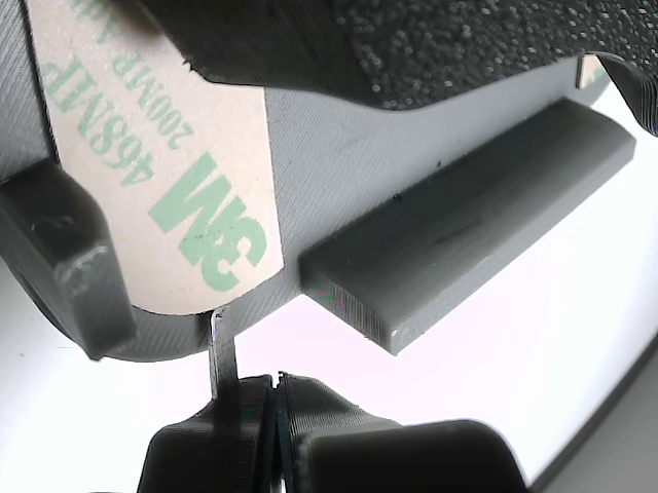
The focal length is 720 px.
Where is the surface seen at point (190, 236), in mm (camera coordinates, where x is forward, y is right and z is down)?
(98, -21, -4)

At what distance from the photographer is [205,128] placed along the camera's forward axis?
0.09m

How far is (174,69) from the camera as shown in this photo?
83mm

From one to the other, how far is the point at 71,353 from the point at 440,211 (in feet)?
0.31

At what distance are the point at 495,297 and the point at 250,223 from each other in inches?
8.85

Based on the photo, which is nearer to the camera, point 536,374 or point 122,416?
point 122,416

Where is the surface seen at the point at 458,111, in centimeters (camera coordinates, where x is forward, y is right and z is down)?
(13.4, 2.3, -2.9)

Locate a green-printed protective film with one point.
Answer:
(196, 196)

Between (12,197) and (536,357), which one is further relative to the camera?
(536,357)

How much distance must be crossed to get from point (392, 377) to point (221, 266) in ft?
0.59

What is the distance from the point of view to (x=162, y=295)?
9.9 cm

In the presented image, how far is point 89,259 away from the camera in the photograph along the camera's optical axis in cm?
6.2

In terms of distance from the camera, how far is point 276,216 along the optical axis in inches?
4.30

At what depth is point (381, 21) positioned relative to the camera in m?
0.06

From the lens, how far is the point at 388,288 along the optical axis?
0.11 metres

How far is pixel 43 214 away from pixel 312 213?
0.188 ft

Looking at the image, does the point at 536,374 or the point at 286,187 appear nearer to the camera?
the point at 286,187

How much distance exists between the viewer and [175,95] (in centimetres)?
8.5
